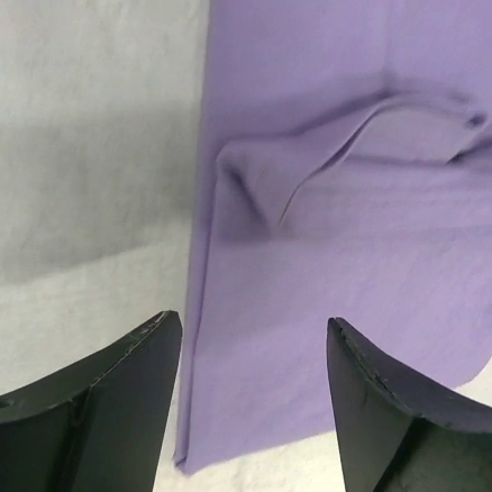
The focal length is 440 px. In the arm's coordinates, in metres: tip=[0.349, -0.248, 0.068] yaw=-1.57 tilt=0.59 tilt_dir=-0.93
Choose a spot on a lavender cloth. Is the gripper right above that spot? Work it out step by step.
Lavender cloth: at (376, 224)
Spot straight below the gripper: (196, 256)
Offset right in the picture ≈ 0.089 m
Offset up in the picture ≈ 0.001 m
Picture right, in the arm's axes = (cos(yaw), sin(yaw)) = (cos(-1.57), sin(-1.57)) = (0.001, -1.000)
Picture up, in the arm's axes = (-sin(yaw), cos(yaw)) = (1.000, 0.001)
Move = offset right × picture right + offset up × picture up = 0.089 × (0.001, -1.000) + 0.001 × (1.000, 0.001) = (0.001, -0.089) m
Goal = tip + move = (0.349, -0.248) + (0.001, -0.089) = (0.350, -0.337) m
Distance to move = √(0.001² + (-0.089)²) = 0.089 m
Lined up (within 0.02 m)? 0.089 ≥ 0.02, so no
